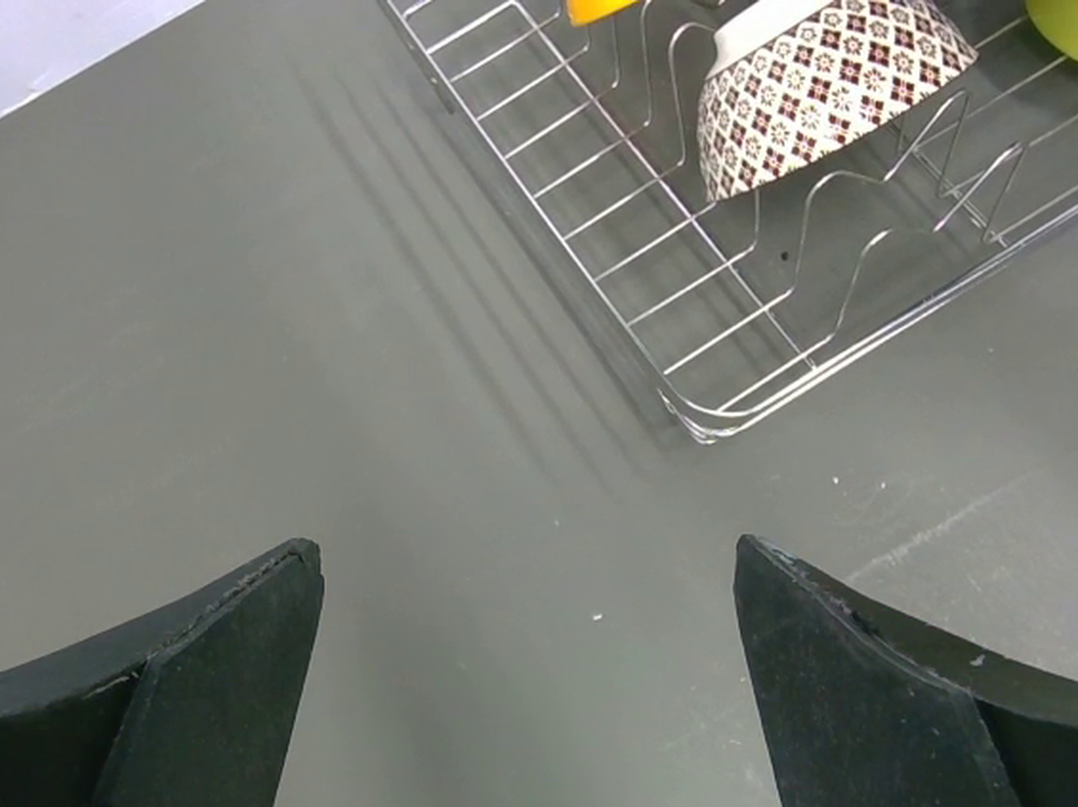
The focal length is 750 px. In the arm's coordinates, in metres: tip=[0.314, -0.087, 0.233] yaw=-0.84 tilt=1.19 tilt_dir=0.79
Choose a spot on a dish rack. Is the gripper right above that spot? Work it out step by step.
Dish rack: at (748, 296)
Spot straight below the gripper: (598, 641)
Offset right in the image ~ 0.082 m
Offset up in the image ~ 0.171 m
Image right, in the arm's axes = (cos(yaw), sin(yaw)) = (cos(-0.84), sin(-0.84)) = (0.667, -0.745)
Image up, in the arm's axes = (-sin(yaw), cos(yaw)) = (0.745, 0.667)
Move = offset right * image right + offset up * image up = 0.082 * (0.667, -0.745) + 0.171 * (0.745, 0.667) = (0.182, 0.053) m
Target = tip + move = (0.314, -0.087) + (0.182, 0.053) = (0.496, -0.034) m
Distance to move = sqrt(0.182**2 + 0.053**2) = 0.190 m
Lined up (within 0.02 m)? 0.190 >= 0.02, so no
